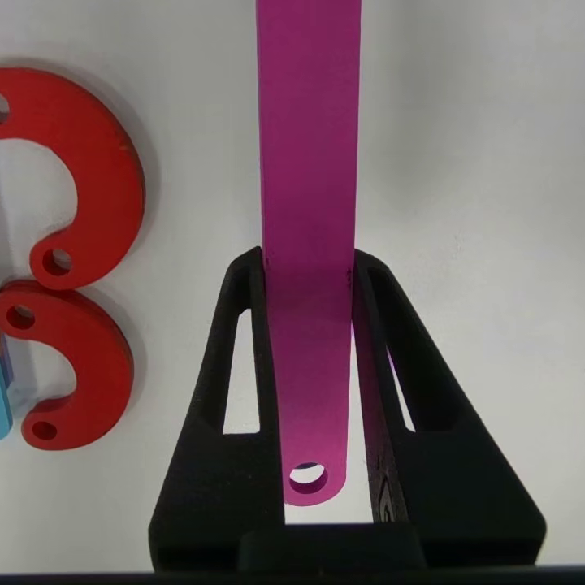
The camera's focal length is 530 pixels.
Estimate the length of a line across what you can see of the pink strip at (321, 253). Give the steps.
Physical size ≈ 2.0 cm
Edges: (264, 253), (353, 253)
Apparent size = 353 - 264 = 89 px
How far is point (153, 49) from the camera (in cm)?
15.4
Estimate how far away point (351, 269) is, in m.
0.118
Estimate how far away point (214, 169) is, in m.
0.170
